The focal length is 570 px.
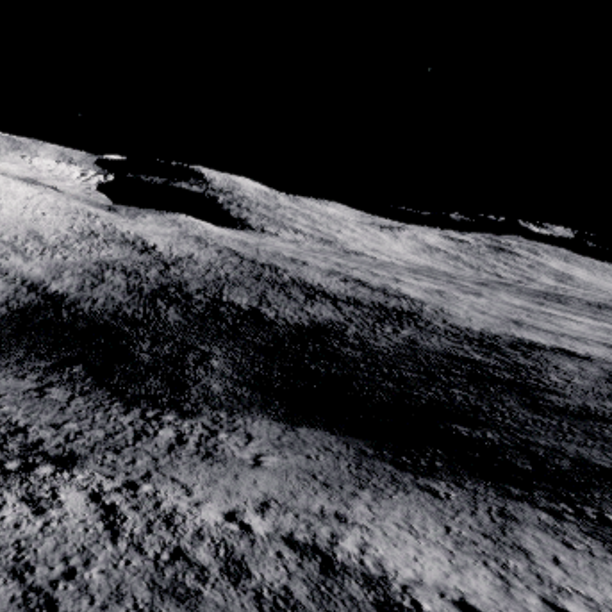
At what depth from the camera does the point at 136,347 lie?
172 ft

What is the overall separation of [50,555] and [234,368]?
3343 cm

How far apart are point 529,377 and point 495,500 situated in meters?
28.1

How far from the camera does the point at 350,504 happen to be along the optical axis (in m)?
24.9

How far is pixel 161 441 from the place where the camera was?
103 feet

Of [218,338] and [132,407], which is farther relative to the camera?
[218,338]

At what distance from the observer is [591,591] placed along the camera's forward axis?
19641mm

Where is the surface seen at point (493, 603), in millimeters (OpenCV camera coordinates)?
(4947, 7973, 17870)

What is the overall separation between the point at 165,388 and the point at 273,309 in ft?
101

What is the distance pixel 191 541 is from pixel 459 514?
1144 centimetres

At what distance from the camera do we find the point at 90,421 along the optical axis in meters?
33.3

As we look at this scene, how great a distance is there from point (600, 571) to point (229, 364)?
3347cm

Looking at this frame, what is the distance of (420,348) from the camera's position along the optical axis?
200 feet

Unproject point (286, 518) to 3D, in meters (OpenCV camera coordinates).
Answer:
(-0.91, 7.58, 22.37)

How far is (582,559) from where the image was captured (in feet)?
72.4

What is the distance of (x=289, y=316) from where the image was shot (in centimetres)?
7014

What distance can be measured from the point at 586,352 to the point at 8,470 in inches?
2565

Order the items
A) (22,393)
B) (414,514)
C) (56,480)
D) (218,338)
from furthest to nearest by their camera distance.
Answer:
(218,338)
(22,393)
(414,514)
(56,480)

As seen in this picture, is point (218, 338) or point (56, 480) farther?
point (218, 338)

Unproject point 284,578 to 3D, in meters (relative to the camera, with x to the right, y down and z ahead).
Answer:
(-0.76, 7.46, 17.31)

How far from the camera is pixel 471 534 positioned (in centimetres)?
2312

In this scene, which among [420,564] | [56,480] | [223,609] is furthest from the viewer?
[56,480]

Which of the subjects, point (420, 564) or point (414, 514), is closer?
point (420, 564)
